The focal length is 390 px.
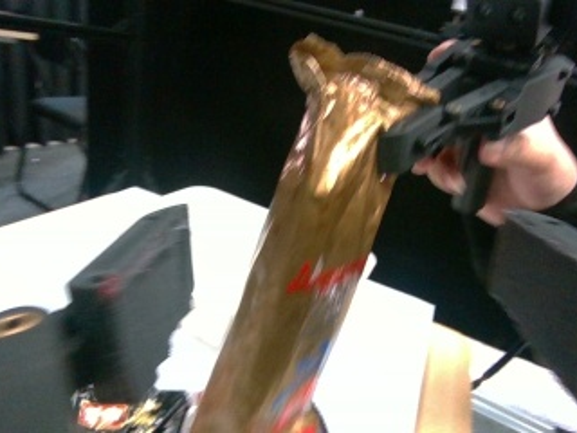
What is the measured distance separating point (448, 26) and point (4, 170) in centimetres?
205.7

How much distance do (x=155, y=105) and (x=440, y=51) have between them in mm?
1292

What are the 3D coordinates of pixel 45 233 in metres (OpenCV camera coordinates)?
(-0.293, 0.021, 0.487)

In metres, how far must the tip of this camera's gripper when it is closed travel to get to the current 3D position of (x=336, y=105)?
0.080

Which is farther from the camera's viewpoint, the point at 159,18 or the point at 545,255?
the point at 159,18

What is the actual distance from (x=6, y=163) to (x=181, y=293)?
7.901ft

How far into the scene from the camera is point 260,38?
1163mm

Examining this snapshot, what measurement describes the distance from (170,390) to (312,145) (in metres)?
0.226

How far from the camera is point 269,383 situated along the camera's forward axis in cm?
19.5

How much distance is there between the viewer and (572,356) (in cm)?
6.9

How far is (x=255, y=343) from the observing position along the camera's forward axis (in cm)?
18.9

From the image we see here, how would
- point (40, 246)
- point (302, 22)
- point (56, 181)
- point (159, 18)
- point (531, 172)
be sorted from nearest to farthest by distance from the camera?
point (531, 172) < point (40, 246) < point (302, 22) < point (159, 18) < point (56, 181)

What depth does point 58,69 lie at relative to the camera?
2.162 metres

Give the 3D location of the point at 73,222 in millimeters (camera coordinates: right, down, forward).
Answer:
(-279, 8, 521)

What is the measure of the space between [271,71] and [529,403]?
1325mm

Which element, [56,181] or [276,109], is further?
[56,181]

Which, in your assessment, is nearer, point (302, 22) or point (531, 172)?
point (531, 172)

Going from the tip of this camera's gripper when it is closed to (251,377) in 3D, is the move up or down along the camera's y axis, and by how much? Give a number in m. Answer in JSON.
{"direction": "down", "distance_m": 0.072}

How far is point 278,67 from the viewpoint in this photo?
1150 millimetres

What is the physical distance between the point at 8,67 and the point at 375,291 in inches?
88.43

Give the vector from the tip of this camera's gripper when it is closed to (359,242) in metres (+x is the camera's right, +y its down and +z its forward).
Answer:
(0.020, 0.006, 0.082)

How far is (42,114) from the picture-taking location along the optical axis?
1582 millimetres

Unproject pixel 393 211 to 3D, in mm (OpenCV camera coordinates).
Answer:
(291, -12, 1064)

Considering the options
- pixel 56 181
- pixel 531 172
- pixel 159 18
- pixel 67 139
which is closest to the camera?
pixel 531 172

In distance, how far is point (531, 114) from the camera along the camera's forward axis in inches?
8.15

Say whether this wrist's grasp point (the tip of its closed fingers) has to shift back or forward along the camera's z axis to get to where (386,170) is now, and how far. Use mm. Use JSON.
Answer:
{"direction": "forward", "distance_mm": 68}

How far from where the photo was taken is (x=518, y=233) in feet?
0.275
